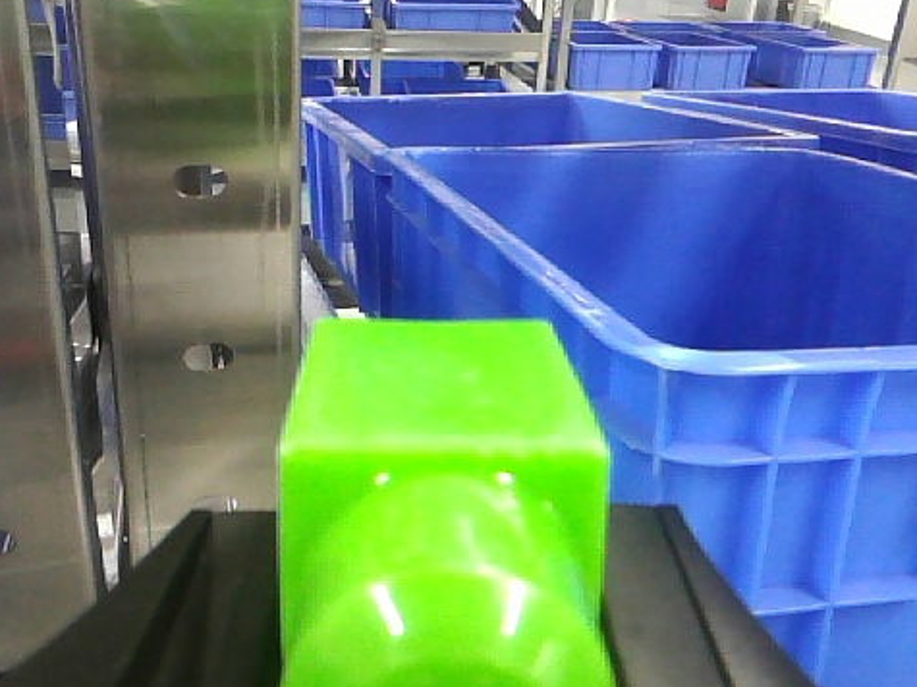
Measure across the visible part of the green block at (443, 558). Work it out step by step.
True span: about 3.0 cm
Opposite edges: (278, 558), (605, 558)
Span in the image = 605 - 278 = 327 px
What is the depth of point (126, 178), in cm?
21.8
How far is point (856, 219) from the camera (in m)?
0.62
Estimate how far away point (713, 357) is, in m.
0.25
